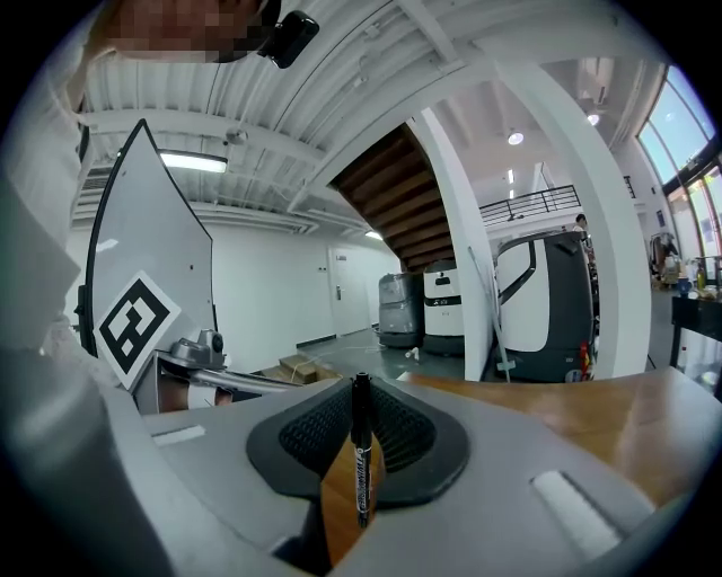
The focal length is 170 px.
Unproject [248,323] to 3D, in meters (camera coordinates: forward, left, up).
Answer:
(2.328, 1.731, -0.507)

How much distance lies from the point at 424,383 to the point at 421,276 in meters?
2.067

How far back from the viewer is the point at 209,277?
106.9 centimetres

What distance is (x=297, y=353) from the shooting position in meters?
2.758

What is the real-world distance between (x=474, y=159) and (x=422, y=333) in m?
6.085

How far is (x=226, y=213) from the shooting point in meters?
1.947

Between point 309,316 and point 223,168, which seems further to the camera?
point 309,316

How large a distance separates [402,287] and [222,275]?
2621 millimetres

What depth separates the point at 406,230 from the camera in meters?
2.432

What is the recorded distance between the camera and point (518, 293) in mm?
919

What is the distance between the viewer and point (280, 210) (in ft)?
8.761

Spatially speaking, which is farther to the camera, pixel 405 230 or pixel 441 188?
pixel 405 230

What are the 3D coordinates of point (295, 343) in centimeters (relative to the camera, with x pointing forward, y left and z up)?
(278.7, 115.0, -90.6)

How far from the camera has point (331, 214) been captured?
262.8 centimetres

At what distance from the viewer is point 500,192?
4.605 m

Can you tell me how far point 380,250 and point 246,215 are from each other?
129.76 inches

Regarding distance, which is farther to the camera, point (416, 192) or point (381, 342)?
point (381, 342)

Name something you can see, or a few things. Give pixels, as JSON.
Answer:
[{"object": "barrel", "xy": [361, 451]}]
